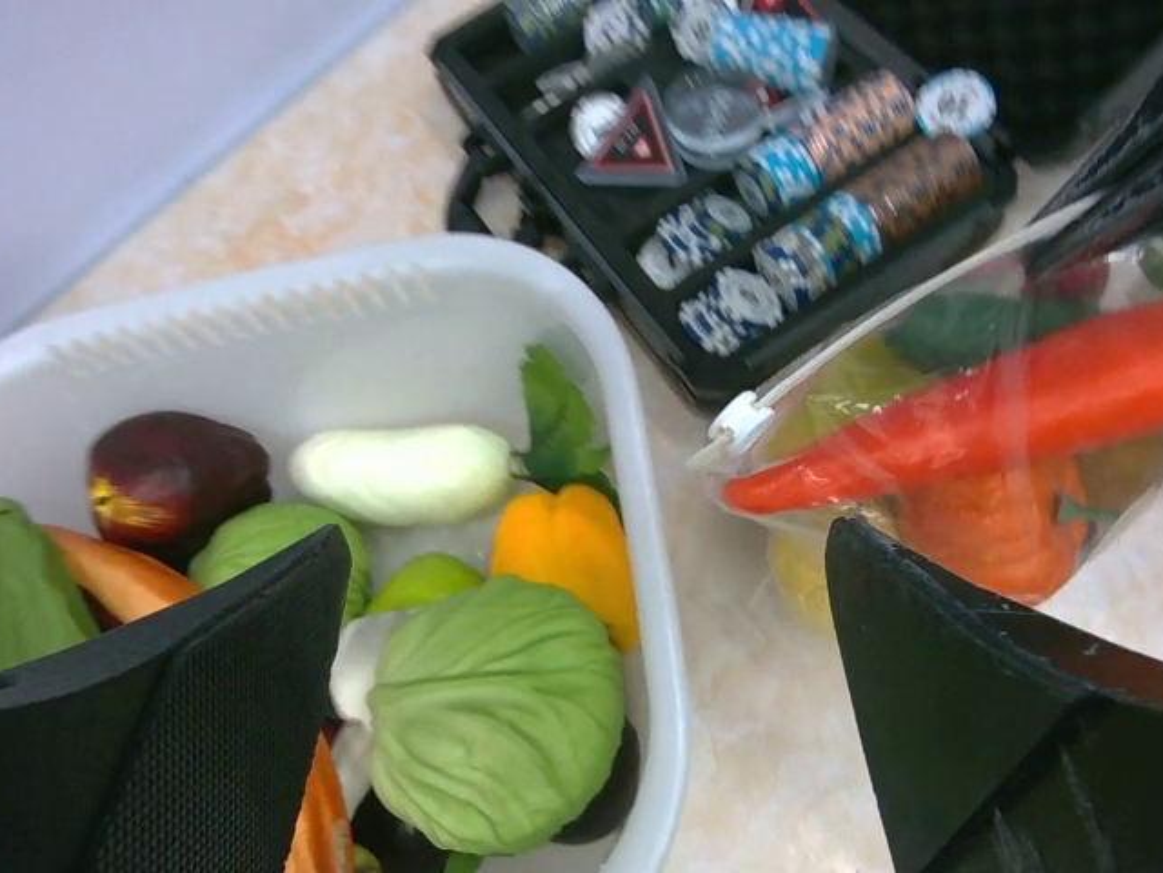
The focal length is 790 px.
(1) When the long orange carrot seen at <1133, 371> is dragged toward the photo's centre, which side of it leads, right or left?
Solution: left
(2) In an upside-down mirrored copy of this picture, flipped only top to bottom, which half holds the long orange carrot: right or left?
Solution: right
(3) To put the white basket seen at <367, 337> dead centre, is aiming the camera a bit more to the right the correct fix?
Solution: no
